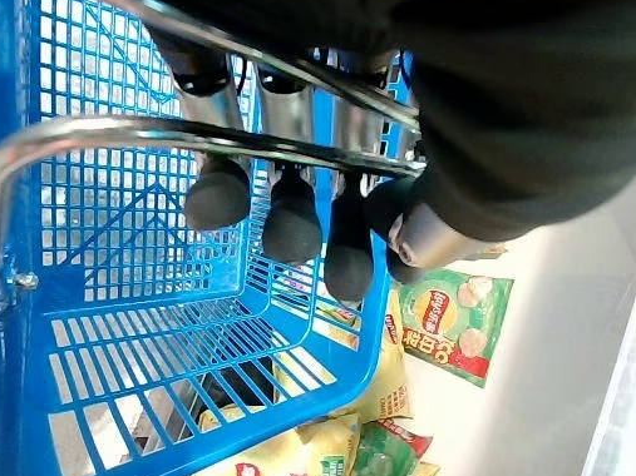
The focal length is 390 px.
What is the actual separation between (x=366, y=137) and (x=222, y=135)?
5.2 centimetres

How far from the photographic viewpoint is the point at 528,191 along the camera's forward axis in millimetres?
72

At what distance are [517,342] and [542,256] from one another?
13.3cm

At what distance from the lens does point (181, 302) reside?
0.424m

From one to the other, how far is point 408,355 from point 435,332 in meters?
0.069

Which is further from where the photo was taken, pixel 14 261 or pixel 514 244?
pixel 514 244

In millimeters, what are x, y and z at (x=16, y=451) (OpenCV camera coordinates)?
(-135, 96, 163)

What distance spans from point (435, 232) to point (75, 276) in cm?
36.3

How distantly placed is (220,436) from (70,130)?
23.2 centimetres

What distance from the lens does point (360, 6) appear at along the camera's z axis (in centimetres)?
6.5

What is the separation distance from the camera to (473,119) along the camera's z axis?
0.215 feet

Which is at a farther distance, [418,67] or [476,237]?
[476,237]

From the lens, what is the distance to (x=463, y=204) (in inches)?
3.27

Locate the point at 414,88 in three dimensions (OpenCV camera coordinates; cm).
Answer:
(1.7, -2.6, 7.3)

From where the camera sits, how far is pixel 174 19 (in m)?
0.075

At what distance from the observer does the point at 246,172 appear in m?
0.125

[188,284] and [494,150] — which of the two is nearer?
[494,150]

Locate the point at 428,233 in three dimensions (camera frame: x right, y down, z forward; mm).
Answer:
(27, -1, 98)

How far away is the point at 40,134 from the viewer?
73 millimetres

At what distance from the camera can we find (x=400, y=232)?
10.7cm

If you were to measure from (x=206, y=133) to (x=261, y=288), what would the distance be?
38.4cm

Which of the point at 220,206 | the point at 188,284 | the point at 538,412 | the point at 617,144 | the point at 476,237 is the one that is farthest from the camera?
the point at 538,412

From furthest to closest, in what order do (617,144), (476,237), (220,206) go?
(220,206)
(476,237)
(617,144)
